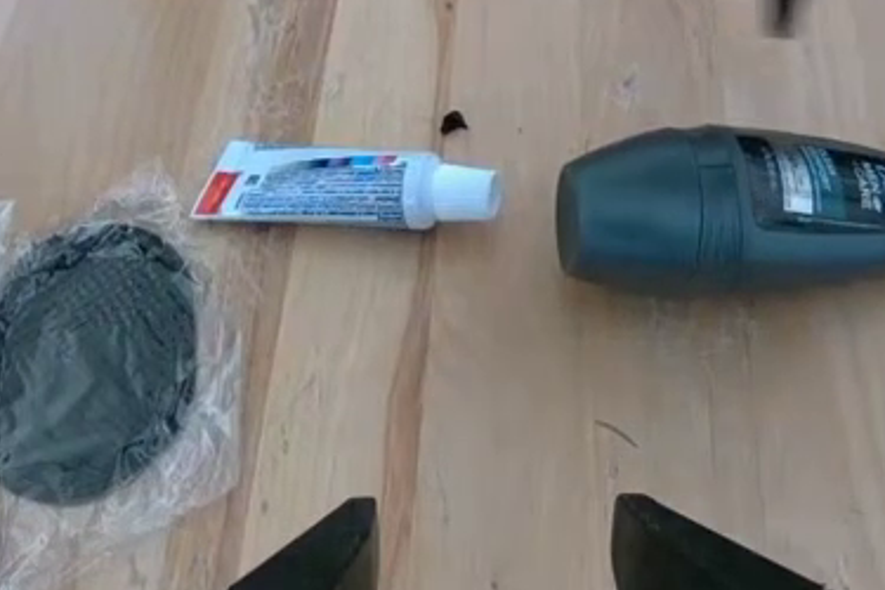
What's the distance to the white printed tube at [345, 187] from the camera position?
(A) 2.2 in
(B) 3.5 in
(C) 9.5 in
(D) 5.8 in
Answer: (C) 9.5 in
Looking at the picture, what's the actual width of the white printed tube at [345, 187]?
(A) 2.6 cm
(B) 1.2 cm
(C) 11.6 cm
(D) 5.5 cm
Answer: (A) 2.6 cm
